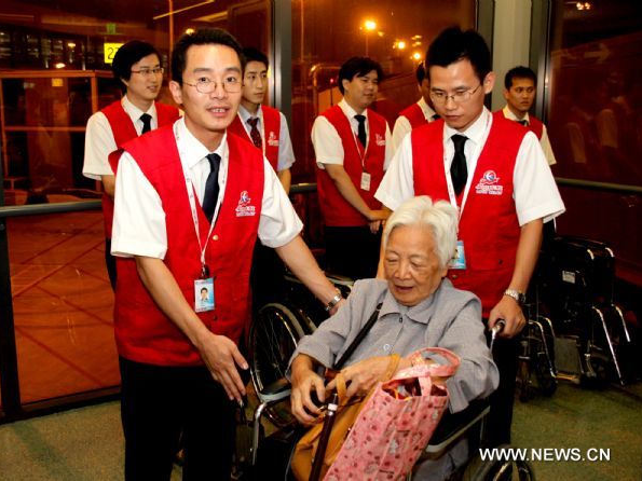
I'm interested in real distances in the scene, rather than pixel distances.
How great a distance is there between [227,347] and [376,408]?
19.3 inches

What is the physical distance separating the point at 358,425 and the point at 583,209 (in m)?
4.55

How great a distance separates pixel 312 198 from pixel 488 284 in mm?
2618

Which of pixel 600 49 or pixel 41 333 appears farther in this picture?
pixel 600 49

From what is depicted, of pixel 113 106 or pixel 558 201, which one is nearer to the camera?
pixel 558 201

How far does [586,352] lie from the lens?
3409 millimetres

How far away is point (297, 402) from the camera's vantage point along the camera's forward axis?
1.74 meters

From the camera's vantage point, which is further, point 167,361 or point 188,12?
point 188,12

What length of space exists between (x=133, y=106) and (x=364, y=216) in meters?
1.31

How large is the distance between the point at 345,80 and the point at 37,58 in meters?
2.17

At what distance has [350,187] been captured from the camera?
12.2 feet

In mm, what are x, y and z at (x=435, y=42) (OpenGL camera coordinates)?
(382, 661, -2322)

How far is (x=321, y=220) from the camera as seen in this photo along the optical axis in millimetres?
4867

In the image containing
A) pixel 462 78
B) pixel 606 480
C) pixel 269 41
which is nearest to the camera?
pixel 462 78

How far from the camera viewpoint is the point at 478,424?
6.58 ft

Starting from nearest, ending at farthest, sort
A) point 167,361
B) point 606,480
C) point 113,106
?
point 167,361, point 606,480, point 113,106

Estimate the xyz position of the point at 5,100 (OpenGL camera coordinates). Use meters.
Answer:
(-2.07, 0.92, -4.56)

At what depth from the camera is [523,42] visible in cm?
485

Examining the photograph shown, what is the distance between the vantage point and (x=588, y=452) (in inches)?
115

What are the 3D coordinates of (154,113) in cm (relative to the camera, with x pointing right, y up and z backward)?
(-81, 61, -337)

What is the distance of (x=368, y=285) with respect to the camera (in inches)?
81.4

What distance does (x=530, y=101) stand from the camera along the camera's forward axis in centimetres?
439

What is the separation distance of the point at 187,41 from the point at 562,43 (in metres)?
3.77
